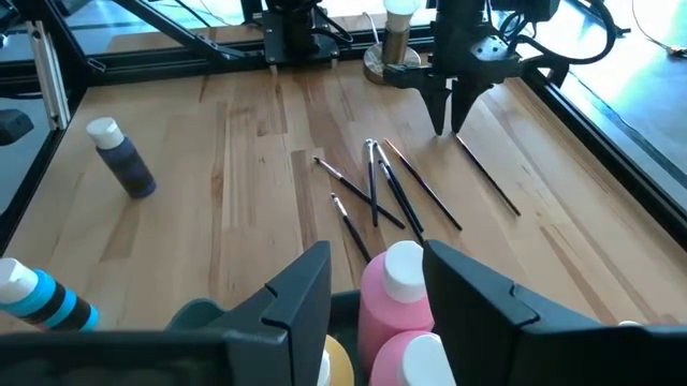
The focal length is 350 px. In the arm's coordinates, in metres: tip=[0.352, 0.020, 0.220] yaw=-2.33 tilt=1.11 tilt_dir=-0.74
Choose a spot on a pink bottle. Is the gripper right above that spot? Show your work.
Pink bottle: at (394, 303)
Going straight down, the gripper lands at: (378, 352)
Offset right in the picture ≈ 0.008 m
Offset up in the picture ≈ 0.022 m
Picture right, in the arm's axes = (cos(yaw), sin(yaw)) = (cos(-2.33), sin(-2.33)) = (-0.688, -0.725)
Picture up, in the arm's axes = (-sin(yaw), cos(yaw)) = (0.725, -0.688)
Move = offset right × picture right + offset up × picture up = 0.008 × (-0.688, -0.725) + 0.022 × (0.725, -0.688) = (0.010, -0.021) m
Target = tip + move = (0.352, 0.020) + (0.010, -0.021) = (0.362, -0.001) m
Length of the move = √(0.010² + (-0.021)²) = 0.023 m
Lined up (within 0.02 m)? 0.023 ≥ 0.02, so no
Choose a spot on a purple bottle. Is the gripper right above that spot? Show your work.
Purple bottle: at (115, 148)
Going straight down, the gripper lands at: (378, 352)
Offset right in the picture ≈ -0.267 m
Offset up in the picture ≈ 0.220 m
Picture right, in the arm's axes = (cos(yaw), sin(yaw)) = (cos(-2.33), sin(-2.33)) = (-0.688, -0.725)
Picture up, in the arm's axes = (-sin(yaw), cos(yaw)) = (0.725, -0.688)
Move = offset right × picture right + offset up × picture up = -0.267 × (-0.688, -0.725) + 0.220 × (0.725, -0.688) = (0.343, 0.042) m
Target = tip + move = (0.352, 0.020) + (0.343, 0.042) = (0.695, 0.062) m
Length of the move = √(0.343² + 0.042²) = 0.346 m
Lined up (within 0.02 m)? 0.346 ≥ 0.02, so no
